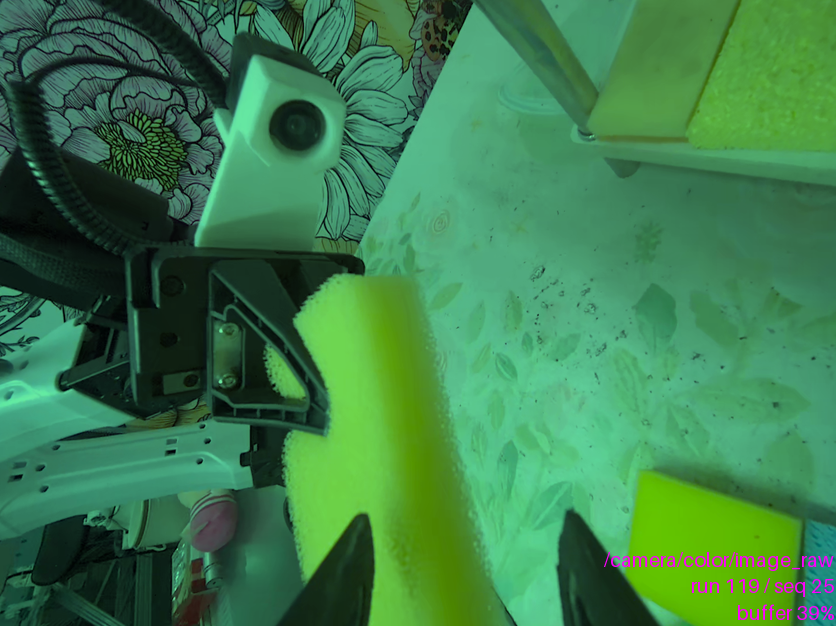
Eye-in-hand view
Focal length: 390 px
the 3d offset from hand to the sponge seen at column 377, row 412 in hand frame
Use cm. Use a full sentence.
To land the fingertips on the sponge seen at column 377, row 412, translate the gripper 2.6 centimeters left, 1.3 centimeters up and 2.4 centimeters forward.
